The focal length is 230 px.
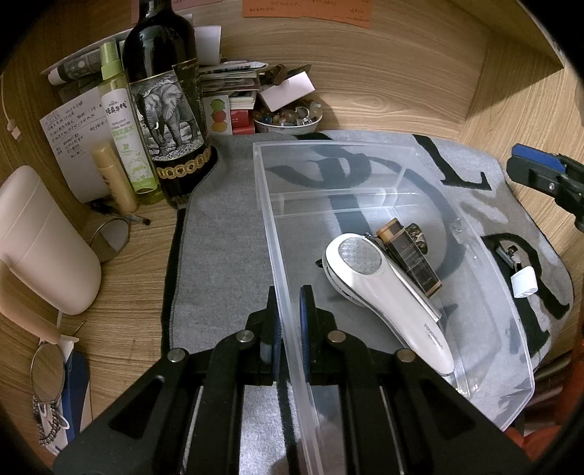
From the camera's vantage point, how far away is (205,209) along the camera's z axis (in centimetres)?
22.1

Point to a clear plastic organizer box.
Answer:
(485, 292)

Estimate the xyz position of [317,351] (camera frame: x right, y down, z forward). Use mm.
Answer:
(9, 41, 73)

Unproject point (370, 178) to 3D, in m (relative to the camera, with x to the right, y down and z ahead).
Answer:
(0.082, -0.061, 0.221)

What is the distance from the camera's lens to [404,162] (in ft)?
0.674

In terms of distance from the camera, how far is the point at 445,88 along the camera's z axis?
33.0 cm

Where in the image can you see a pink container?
(40, 241)

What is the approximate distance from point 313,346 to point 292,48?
0.390 metres

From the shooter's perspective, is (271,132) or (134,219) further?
(271,132)

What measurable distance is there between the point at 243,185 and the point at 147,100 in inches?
5.60

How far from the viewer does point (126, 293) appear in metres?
0.176

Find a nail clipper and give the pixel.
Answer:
(509, 255)

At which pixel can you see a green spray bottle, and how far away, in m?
[122,124], 0.161 m

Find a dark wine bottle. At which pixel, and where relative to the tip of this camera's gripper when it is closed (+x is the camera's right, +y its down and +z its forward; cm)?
[164, 91], offset (-10.5, -15.4, 0.4)

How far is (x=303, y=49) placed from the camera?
269mm

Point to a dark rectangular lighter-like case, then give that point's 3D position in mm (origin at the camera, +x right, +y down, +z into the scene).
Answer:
(411, 257), at (101, 18, 172)

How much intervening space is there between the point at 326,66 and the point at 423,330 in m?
0.395

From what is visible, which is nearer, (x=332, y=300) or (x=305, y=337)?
(x=305, y=337)

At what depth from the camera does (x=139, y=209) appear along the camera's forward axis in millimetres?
243

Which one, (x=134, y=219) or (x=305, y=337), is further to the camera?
(x=134, y=219)

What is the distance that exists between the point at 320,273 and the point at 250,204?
4.07 inches

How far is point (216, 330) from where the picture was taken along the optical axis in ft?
0.518

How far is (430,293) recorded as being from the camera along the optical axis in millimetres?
162
